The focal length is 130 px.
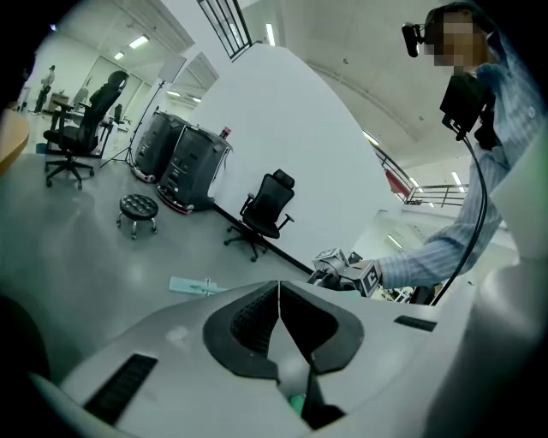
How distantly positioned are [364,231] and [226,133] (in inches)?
104.17

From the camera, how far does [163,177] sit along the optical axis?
4.527 feet

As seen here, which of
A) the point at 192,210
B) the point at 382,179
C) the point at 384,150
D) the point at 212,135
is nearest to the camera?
the point at 212,135

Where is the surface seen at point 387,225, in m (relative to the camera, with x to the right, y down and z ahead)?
(4.756, 0.291, 4.523)

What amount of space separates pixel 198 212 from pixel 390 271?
208.5 cm

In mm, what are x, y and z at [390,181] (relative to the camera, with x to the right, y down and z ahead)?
(3526, -1144, 3160)

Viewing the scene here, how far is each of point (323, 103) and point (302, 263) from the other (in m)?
2.724

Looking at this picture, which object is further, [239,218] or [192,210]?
[239,218]

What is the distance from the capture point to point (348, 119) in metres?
1.673

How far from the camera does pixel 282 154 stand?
6.112ft

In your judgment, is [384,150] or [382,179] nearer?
[382,179]

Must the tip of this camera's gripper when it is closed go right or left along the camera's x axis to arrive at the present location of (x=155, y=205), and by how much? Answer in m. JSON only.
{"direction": "left", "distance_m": 1.080}

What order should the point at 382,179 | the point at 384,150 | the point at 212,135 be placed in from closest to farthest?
the point at 212,135 < the point at 382,179 < the point at 384,150

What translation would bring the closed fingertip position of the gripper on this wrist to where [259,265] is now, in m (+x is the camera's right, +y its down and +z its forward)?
(-0.209, 0.536, 1.445)

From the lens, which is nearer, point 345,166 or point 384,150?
point 345,166

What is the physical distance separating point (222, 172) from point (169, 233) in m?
1.150

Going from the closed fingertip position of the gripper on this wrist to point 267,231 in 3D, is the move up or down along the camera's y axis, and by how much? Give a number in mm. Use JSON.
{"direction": "down", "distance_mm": 98}

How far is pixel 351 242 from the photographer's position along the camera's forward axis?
1991 millimetres

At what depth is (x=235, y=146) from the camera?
190.2 cm

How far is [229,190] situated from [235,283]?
146.9 centimetres

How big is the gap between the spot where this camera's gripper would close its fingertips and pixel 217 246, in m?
1.461

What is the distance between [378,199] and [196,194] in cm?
277.9

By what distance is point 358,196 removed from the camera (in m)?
1.868

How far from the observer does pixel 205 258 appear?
3.667 feet

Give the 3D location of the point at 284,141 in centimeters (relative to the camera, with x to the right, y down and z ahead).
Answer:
(13.5, -119.4, 182.4)

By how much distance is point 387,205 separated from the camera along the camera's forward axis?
135.11 inches

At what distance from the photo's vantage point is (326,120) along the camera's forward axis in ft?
5.593
